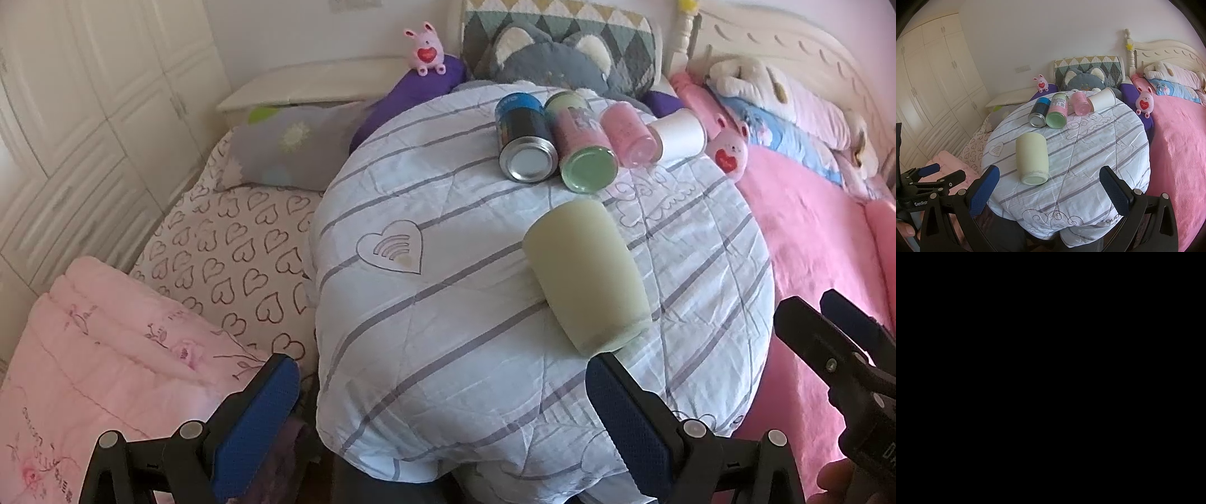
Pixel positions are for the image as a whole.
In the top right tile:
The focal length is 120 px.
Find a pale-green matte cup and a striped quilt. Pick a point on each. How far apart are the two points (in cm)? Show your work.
Pale-green matte cup: pixel (1031, 158), depth ≈ 23.5 cm
Striped quilt: pixel (1099, 155), depth ≈ 26.1 cm
Difference across the image ≈ 15.4 cm
Depth difference = 26.1 - 23.5 = 2.6 cm
Straight-line distance = √(difference across the image² + depth difference²) = √(15.4² + 2.6²) = 15.6 cm
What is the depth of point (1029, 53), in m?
1.232
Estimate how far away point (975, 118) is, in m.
1.809
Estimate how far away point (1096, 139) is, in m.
0.303
